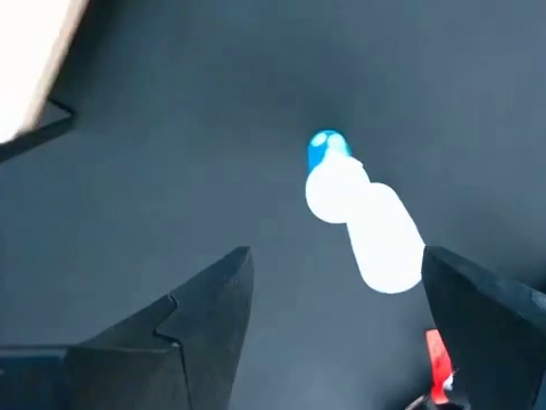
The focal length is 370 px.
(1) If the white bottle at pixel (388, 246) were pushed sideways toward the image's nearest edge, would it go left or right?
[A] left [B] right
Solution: B
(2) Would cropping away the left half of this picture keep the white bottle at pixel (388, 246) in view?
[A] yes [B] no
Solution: A
